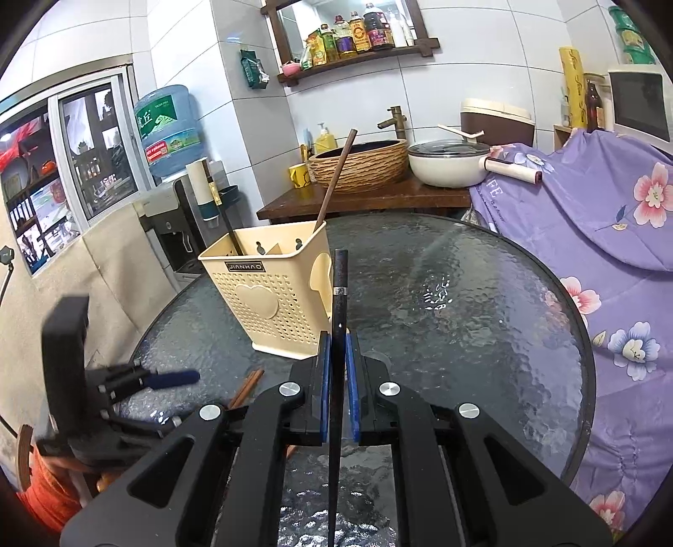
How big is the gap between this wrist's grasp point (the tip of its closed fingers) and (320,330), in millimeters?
144

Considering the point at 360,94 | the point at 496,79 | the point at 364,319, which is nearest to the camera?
the point at 364,319

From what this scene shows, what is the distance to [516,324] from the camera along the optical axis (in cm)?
27.1

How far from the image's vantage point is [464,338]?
0.284 meters

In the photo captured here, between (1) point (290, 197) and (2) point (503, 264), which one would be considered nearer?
(2) point (503, 264)

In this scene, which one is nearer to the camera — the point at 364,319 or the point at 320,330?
the point at 320,330

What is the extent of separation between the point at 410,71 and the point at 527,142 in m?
0.580

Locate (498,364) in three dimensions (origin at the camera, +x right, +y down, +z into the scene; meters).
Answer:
(0.183, 0.104, 0.236)

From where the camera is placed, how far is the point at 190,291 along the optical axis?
0.552 meters

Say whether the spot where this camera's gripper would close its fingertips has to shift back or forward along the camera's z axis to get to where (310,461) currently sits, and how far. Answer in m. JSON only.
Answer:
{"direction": "forward", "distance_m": 0.070}

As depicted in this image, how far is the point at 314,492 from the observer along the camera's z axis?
6.70 inches

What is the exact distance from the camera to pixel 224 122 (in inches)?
34.48

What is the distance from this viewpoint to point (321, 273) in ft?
0.848

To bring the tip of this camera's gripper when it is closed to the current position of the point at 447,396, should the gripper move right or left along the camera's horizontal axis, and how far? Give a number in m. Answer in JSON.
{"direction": "right", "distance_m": 0.113}

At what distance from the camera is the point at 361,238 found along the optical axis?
1.881 feet

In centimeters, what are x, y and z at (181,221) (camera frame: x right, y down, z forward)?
(-60.9, -19.7, 88.3)

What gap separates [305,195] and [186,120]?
2.039 feet

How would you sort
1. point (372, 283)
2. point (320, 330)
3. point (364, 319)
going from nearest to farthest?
point (320, 330)
point (364, 319)
point (372, 283)

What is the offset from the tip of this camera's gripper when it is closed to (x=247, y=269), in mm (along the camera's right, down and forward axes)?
(-89, -38, 117)

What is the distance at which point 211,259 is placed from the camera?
0.261m

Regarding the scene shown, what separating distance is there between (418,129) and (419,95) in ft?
0.542

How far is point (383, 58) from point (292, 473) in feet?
4.406

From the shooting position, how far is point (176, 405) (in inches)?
10.91

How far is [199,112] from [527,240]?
1320mm

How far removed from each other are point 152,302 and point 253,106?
1.013m

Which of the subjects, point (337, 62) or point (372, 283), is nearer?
point (372, 283)

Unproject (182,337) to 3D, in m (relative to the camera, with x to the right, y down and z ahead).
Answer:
(-0.283, 0.122, 0.407)
